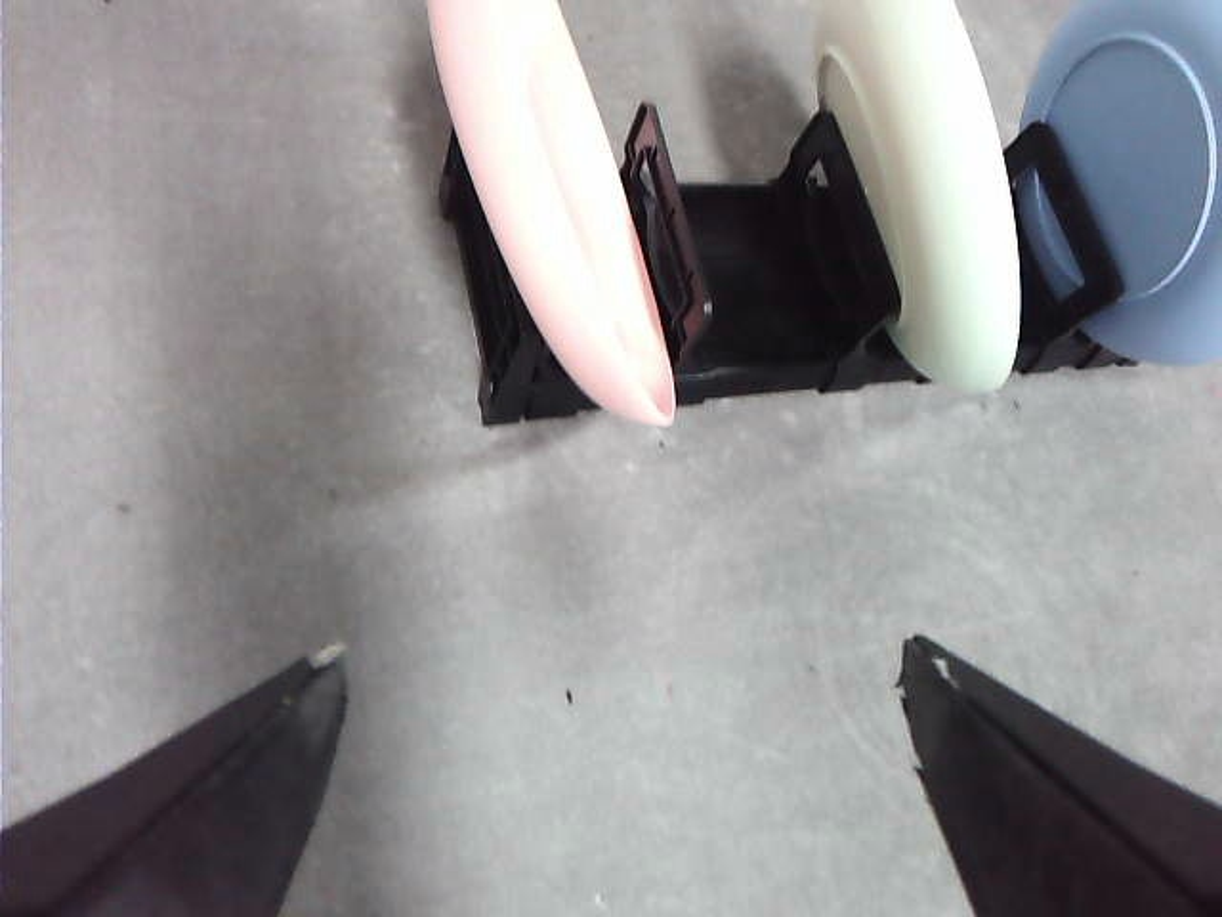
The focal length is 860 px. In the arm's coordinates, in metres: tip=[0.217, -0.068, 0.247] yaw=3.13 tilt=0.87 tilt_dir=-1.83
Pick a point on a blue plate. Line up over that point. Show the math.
Blue plate: at (1127, 90)
Going straight down, the gripper lands at: (455, 819)
Offset right in the image: about 0.268 m
Offset up in the image: about 0.308 m
Image right, in the arm's axes = (cos(yaw), sin(yaw)) = (cos(3.13), sin(3.13)) = (-1.000, 0.012)
Image up, in the arm's axes = (-sin(yaw), cos(yaw)) = (-0.012, -1.000)
Move = offset right * image right + offset up * image up = 0.268 * (-1.000, 0.012) + 0.308 * (-0.012, -1.000) = (-0.272, -0.305) m
Goal = tip + move = (0.217, -0.068) + (-0.272, -0.305) = (-0.055, -0.373) m
Distance to move = sqrt((-0.272)^2 + (-0.305)^2) = 0.409 m
Lined up before the move (within 0.02 m)? 0.409 >= 0.02, so no
